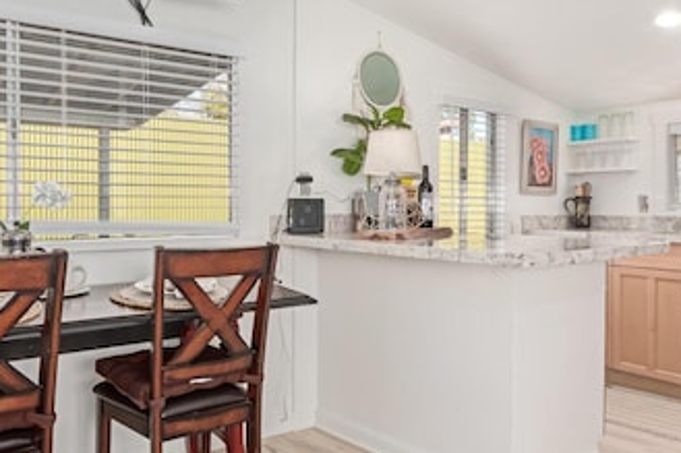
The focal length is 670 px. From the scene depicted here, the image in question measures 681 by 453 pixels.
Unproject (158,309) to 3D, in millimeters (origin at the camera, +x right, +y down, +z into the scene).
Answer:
(-550, 249, 2024)

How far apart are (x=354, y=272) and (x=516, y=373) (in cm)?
101

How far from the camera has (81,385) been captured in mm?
2791

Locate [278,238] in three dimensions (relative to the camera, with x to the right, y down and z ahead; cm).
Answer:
(-31, 6, 332)

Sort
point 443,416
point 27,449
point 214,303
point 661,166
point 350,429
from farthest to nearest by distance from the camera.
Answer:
point 661,166
point 350,429
point 443,416
point 214,303
point 27,449

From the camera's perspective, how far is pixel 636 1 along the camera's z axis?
10.1 feet

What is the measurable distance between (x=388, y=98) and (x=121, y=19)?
1.49m

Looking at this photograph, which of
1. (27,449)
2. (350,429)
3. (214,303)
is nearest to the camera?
(27,449)

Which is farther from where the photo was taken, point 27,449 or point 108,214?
point 108,214

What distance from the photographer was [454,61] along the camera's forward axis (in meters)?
4.02

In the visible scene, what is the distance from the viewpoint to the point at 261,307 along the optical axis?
2.25 m

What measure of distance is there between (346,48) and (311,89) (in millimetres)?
334

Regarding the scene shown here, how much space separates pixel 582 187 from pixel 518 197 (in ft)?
1.94

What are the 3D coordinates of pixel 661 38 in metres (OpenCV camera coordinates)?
(1.65, -0.97, 3.40)

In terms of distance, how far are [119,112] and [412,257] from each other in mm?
1422

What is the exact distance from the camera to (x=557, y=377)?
8.63ft

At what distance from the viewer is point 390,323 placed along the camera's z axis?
3.02m

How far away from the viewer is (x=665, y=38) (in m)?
3.39

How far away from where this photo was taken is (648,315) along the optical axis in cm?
391

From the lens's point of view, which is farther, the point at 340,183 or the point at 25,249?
the point at 340,183

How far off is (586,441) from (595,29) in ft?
6.72

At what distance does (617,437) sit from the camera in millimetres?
3235
